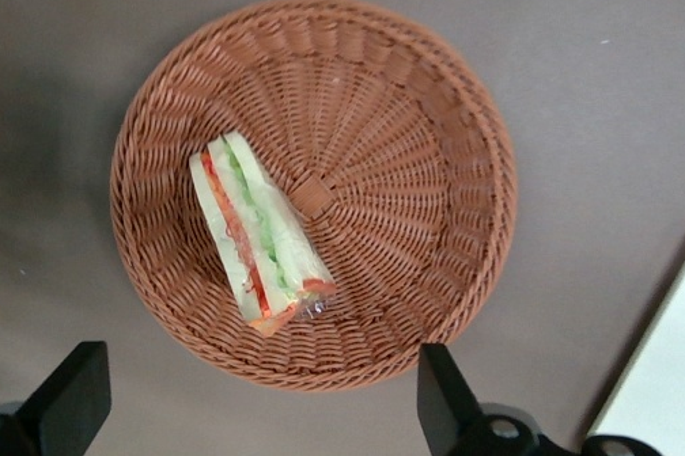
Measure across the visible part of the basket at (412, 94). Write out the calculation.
Physical size ≈ 29.0 cm
Edges: (110, 194), (515, 194)
Apparent size = 515 - 110 = 405 px
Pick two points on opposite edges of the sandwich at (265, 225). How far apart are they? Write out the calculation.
Physical size ≈ 5.7 cm
Edges: (219, 253), (292, 210)
Apparent size = √((292 - 219)² + (253 - 210)²) = 85 px
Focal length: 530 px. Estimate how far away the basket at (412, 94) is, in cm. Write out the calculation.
Distance from the camera = focal length · physical size / apparent size = 530 · 29.0 / 405 = 38.0 cm
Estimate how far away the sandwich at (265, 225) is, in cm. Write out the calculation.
Distance from the camera = focal length · physical size / apparent size = 530 · 5.7 / 85 = 35.5 cm
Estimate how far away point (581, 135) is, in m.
0.416
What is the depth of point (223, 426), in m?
0.479
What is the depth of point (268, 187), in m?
0.367
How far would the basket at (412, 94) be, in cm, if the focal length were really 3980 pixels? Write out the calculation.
Distance from the camera = focal length · physical size / apparent size = 3980 · 29.0 / 405 = 285.0 cm
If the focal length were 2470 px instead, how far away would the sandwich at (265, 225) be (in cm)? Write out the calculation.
Distance from the camera = focal length · physical size / apparent size = 2470 · 5.7 / 85 = 165.6 cm
